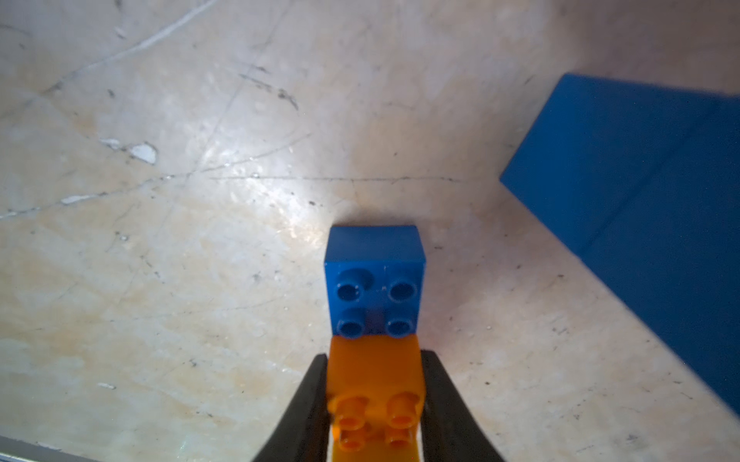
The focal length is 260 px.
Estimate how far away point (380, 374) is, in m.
0.082
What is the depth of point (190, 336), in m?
0.122
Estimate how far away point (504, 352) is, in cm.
13.8
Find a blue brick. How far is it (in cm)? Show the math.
Position in the image: (374, 262)
Endpoints: (326, 282), (422, 281)
Apparent span = sqrt((422 - 326)^2 + (282 - 281)^2) = 96 px
Actual span: about 3.1 cm
Depth = focal length * actual span / apparent span = 260 * 3.1 / 96 = 8.4 cm
